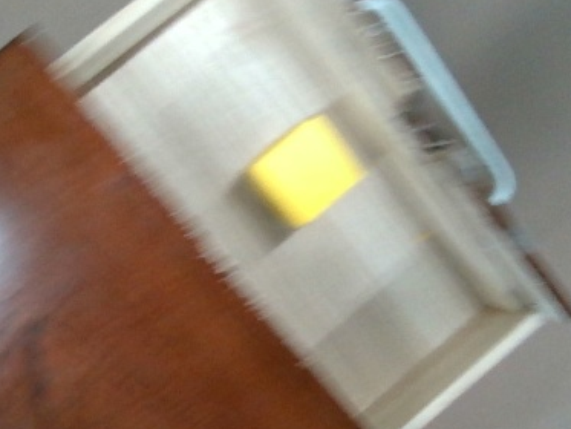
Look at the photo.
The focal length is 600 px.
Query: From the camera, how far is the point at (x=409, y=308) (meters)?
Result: 0.573
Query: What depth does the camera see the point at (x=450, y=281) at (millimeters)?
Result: 579
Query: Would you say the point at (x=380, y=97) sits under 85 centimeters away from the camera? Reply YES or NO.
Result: YES
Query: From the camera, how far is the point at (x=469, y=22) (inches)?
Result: 22.3
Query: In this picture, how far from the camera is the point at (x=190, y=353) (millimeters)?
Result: 321
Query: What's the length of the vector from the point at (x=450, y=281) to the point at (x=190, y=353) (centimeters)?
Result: 33.2
